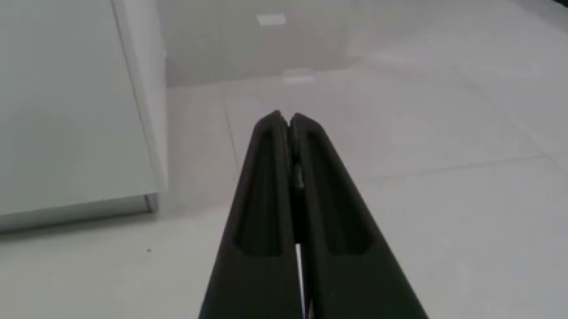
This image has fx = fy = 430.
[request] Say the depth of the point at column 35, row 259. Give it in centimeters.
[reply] I'd estimate 83.6 cm.
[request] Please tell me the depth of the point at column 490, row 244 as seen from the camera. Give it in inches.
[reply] About 34.8 in.
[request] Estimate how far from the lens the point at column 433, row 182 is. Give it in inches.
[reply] About 39.4 in from the camera.
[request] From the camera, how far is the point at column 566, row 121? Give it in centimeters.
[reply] 115.6 cm or so.
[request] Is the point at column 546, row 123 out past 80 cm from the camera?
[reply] Yes.
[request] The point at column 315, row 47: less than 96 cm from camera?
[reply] No.
